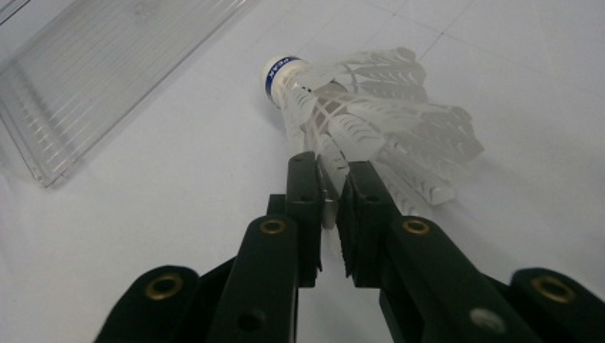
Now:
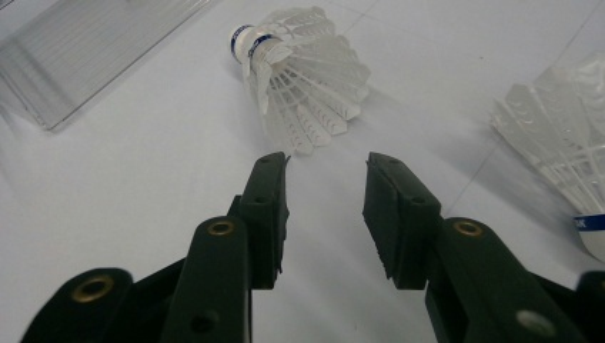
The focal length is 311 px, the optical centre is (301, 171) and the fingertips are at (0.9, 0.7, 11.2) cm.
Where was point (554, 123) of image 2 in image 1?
out of view
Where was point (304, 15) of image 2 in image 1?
[379, 55]
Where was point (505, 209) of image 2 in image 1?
out of view
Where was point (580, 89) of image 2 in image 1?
out of view
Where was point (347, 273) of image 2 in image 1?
out of view
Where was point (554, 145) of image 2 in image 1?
out of view
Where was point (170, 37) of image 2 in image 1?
[187, 62]
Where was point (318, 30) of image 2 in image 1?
[396, 75]
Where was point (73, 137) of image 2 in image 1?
[75, 195]
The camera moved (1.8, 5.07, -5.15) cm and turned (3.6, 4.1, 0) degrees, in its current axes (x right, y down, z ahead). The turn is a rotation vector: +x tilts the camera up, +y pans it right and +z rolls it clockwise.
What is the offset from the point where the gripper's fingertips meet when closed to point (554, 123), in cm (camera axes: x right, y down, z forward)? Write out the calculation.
Match in image 1: out of view, so can't triangulate
Depth ≈ 11.9 cm
Right of the camera = (x - centre x) · depth / focal length = (554 - 301) · 11.9 / 311 = 9.7 cm
Down from the camera = (y - centre y) · depth / focal length = (123 - 171) · 11.9 / 311 = -1.8 cm
Offset = (right, down, depth) - fingertips = (9.7, -1.8, 11.9) - (0.9, 0.7, 11.2) = (8.8, -2.5, 0.7) cm
Is that point where the fingertips would close? no
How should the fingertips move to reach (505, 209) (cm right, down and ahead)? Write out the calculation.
Match in image 1: out of view, so can't triangulate
Depth ≈ 14.6 cm
Right of the camera = (x - centre x) · depth / focal length = (505 - 301) · 14.6 / 311 = 9.6 cm
Down from the camera = (y - centre y) · depth / focal length = (209 - 171) · 14.6 / 311 = 1.8 cm
Offset = (right, down, depth) - fingertips = (9.6, 1.8, 14.6) - (0.9, 0.7, 11.2) = (8.7, 1.1, 3.4) cm
Is that point where the fingertips would close? no
